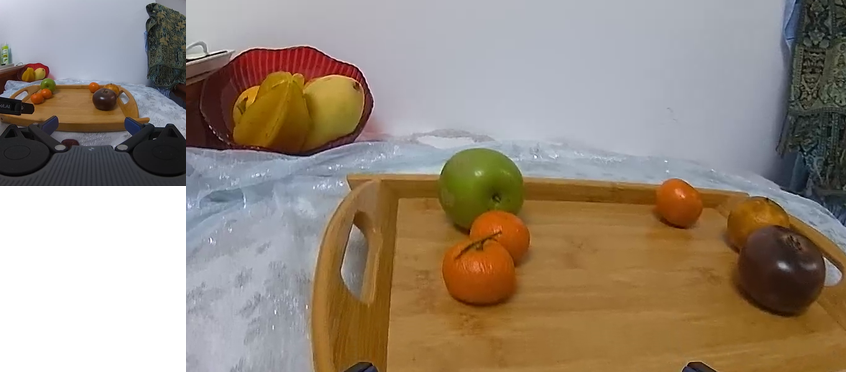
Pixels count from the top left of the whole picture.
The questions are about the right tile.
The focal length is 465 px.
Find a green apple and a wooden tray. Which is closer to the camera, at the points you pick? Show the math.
Green apple: at (480, 186), depth ~ 29.8 cm
Wooden tray: at (598, 347), depth ~ 23.7 cm
Depths: 23.7 < 29.8
Closer to the camera: wooden tray
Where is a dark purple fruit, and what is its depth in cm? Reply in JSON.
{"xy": [782, 268], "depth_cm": 26.6}
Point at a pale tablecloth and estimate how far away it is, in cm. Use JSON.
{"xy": [193, 309], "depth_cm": 22.8}
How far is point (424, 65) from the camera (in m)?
0.629
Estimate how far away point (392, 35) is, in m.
0.598
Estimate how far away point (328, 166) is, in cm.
39.8
